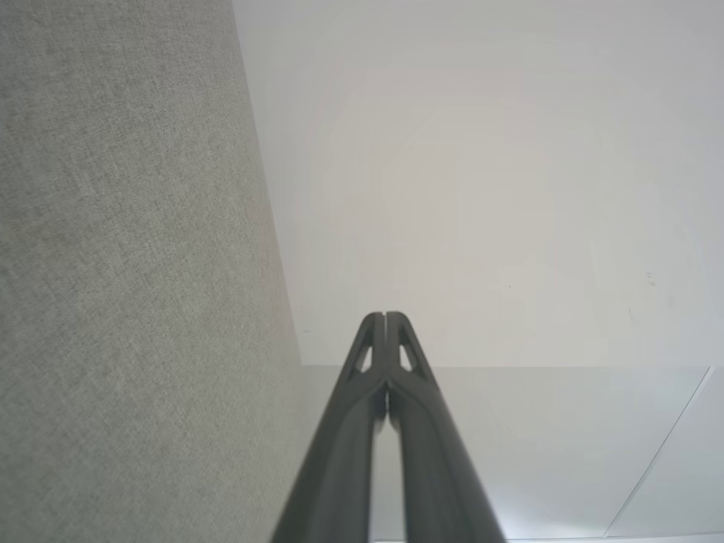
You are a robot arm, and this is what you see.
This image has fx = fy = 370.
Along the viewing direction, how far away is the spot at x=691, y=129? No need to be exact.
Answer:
41 cm
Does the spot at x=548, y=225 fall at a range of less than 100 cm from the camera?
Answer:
yes
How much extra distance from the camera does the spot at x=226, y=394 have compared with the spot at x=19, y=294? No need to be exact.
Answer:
16 cm
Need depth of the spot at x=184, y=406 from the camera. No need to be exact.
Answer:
23 cm
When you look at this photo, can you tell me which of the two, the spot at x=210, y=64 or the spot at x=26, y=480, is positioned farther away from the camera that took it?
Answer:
the spot at x=210, y=64
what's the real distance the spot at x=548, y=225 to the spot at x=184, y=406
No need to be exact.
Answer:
48 cm
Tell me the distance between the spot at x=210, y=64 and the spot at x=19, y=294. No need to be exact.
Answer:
23 cm
